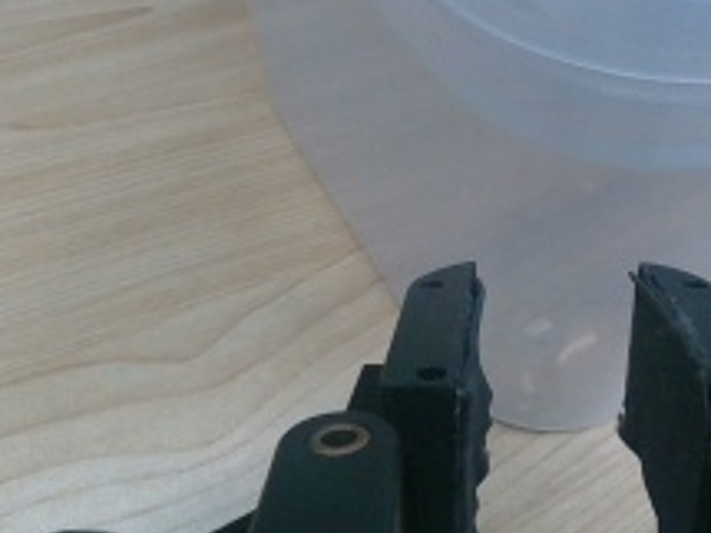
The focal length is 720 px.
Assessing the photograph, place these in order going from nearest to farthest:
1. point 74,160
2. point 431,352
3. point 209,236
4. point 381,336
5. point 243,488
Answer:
point 431,352, point 243,488, point 381,336, point 209,236, point 74,160

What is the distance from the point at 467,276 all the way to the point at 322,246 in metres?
0.113

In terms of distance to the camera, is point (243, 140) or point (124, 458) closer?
point (124, 458)

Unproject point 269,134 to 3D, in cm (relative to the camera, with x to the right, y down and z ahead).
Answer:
(-2.6, -4.2, 24.2)

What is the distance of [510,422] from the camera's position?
0.542 ft

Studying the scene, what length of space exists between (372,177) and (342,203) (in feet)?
0.089

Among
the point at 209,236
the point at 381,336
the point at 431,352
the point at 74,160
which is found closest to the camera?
the point at 431,352

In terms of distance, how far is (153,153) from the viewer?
23.8 cm

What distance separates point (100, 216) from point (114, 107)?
0.050 metres

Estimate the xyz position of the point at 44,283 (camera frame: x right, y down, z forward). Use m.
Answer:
(-0.080, 0.005, 0.206)

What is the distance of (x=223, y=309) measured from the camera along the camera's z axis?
0.645 feet

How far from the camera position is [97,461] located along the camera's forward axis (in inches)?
6.72

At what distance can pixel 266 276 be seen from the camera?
203mm

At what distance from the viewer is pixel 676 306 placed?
0.084 metres

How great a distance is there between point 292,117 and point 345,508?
0.179 meters

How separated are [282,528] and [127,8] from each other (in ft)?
0.891

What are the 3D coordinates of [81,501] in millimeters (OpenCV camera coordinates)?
(-58, 51, 165)

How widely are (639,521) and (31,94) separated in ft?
0.752

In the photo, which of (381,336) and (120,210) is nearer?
(381,336)

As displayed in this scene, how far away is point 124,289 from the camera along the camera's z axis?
203 mm

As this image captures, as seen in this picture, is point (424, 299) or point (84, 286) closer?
point (424, 299)

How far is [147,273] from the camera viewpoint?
207 millimetres

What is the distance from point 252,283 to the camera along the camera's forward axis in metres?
0.202
